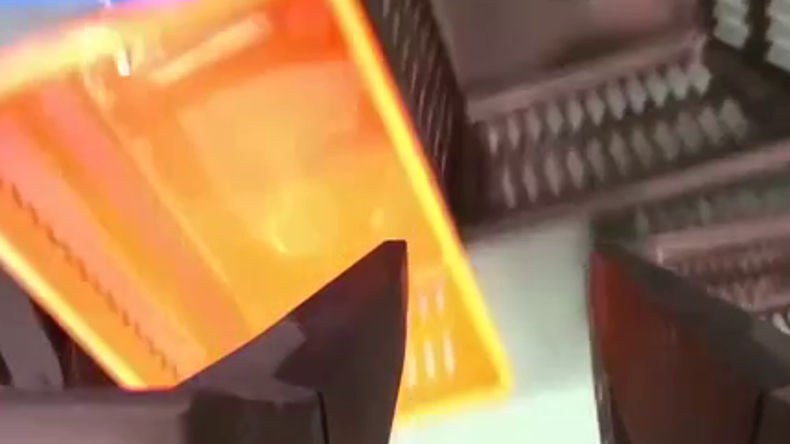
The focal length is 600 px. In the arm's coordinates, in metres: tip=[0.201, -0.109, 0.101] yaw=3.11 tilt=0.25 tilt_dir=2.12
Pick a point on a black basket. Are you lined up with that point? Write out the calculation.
Black basket: at (608, 2)
Spot straight below the gripper: (443, 80)
Error right in the image ≈ 0.054 m
Error up in the image ≈ 0.017 m
Image right, in the arm's axes = (cos(yaw), sin(yaw)) = (cos(3.11), sin(3.11)) = (-1.000, 0.032)
Image up, in the arm's axes = (-sin(yaw), cos(yaw)) = (-0.032, -1.000)
Move = error right * image right + error up * image up = 0.054 * (-1.000, 0.032) + 0.017 * (-0.032, -1.000) = (-0.055, -0.015) m
New position = tip + move = (0.201, -0.109) + (-0.055, -0.015) = (0.146, -0.124) m
Length of the move = sqrt((-0.055)^2 + (-0.015)^2) = 0.057 m
Lined up (within 0.02 m)? 0.057 >= 0.02, so no
